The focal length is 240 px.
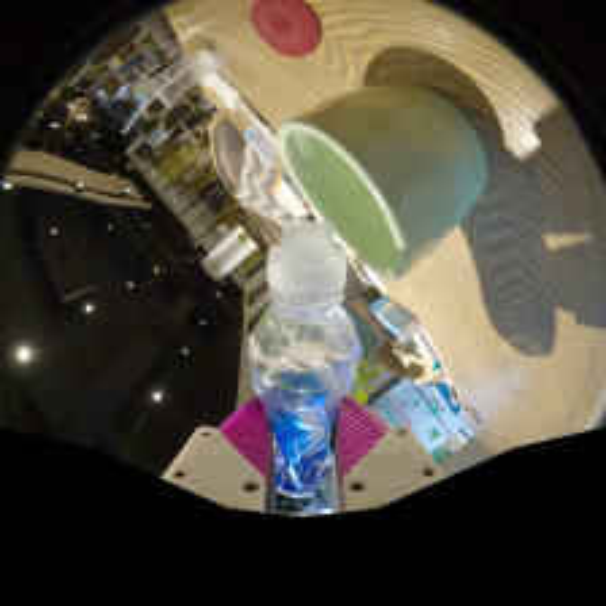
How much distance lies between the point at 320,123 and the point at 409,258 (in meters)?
0.07

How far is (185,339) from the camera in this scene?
364.9 centimetres

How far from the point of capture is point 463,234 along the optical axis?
0.14 meters

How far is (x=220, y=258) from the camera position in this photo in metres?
5.13

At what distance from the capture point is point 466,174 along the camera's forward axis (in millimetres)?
80

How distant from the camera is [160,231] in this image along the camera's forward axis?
5.11 m

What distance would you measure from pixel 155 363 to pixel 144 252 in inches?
100.40

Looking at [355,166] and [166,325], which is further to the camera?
[166,325]

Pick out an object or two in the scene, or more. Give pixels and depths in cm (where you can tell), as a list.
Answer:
- pale wooden table (528, 258)
- light green cup (388, 169): 7.2 cm
- clear plastic water bottle (301, 347)

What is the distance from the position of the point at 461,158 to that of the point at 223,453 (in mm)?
169

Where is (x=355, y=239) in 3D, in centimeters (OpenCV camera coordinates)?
(3.6, -4.3, 15.8)

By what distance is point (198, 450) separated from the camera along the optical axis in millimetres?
78

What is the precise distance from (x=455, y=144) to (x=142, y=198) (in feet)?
22.42

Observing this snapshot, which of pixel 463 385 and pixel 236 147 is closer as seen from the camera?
pixel 463 385

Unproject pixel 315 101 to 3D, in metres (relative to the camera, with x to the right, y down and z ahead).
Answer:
(0.010, -0.192, 0.163)

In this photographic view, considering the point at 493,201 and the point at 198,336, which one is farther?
the point at 198,336

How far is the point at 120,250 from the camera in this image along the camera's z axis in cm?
330.1

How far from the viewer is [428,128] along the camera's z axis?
0.07 metres
